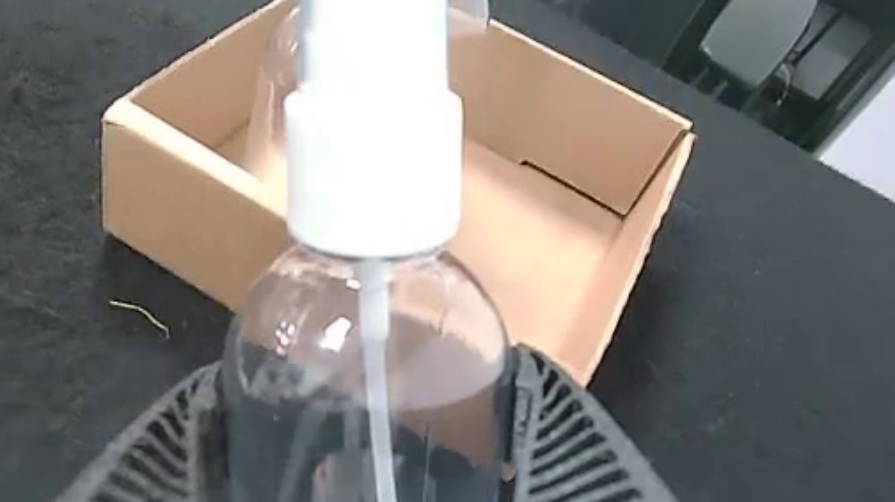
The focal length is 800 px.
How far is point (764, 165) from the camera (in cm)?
38.4
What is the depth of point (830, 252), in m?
0.352
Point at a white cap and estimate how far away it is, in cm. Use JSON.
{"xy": [375, 139], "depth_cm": 9.6}
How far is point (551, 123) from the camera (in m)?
0.322
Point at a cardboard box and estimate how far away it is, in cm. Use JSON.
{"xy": [576, 160], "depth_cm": 32.4}
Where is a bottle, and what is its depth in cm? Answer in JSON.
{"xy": [368, 387], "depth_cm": 10.3}
